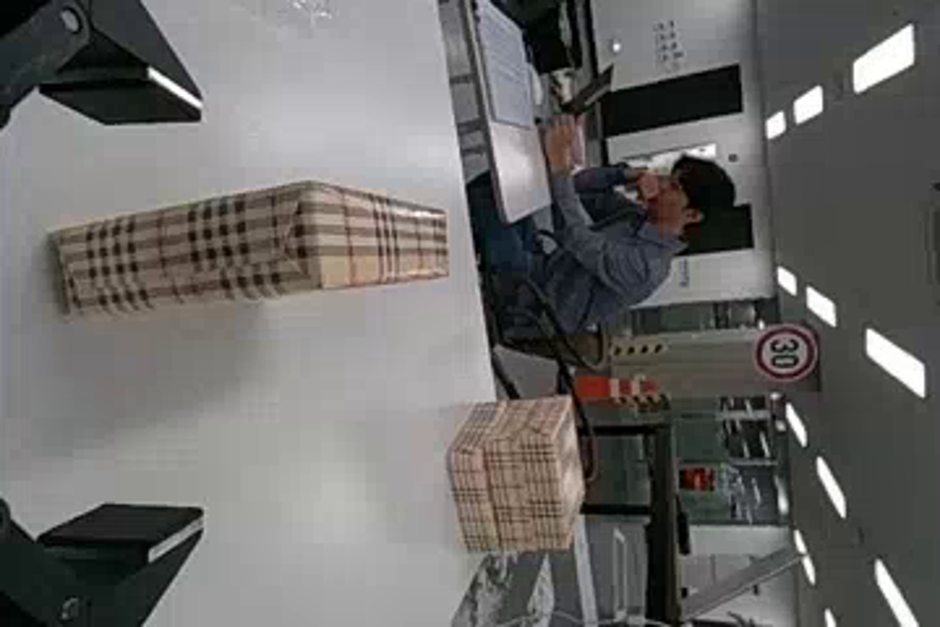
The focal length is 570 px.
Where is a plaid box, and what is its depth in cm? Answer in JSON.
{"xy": [278, 241], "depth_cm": 16.0}
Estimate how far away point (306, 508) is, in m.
0.30
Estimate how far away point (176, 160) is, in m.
0.24
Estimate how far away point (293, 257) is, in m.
0.16
